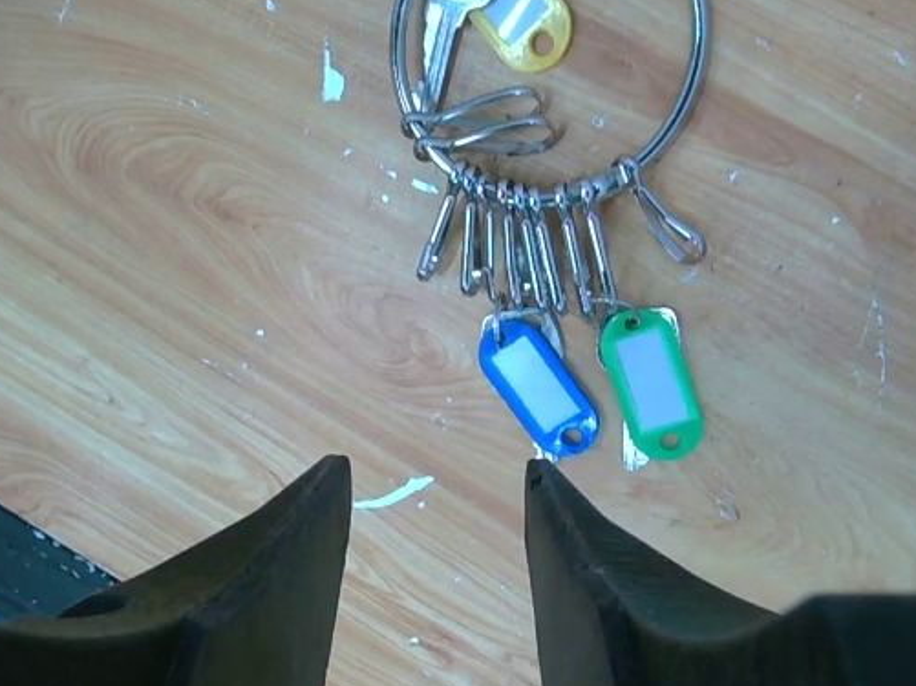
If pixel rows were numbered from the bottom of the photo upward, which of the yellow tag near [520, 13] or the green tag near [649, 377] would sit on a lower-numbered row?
the green tag
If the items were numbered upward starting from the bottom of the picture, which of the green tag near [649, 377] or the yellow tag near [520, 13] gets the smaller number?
the green tag
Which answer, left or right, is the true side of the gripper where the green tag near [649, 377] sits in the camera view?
right
